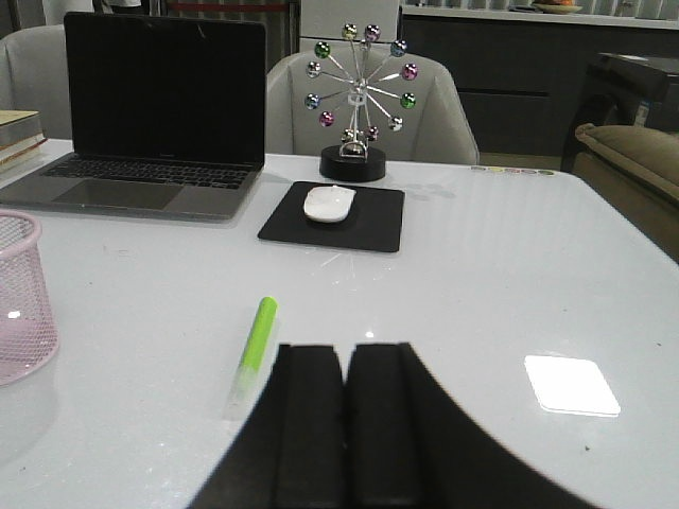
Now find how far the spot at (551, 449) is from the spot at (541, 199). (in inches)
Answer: 19.4 inches
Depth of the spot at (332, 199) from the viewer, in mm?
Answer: 658 millimeters
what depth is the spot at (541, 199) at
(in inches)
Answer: 30.0 inches
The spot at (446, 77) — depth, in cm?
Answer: 102.4 centimeters
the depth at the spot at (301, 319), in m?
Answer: 0.455 meters
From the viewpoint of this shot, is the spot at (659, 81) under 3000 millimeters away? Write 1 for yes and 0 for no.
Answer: 1
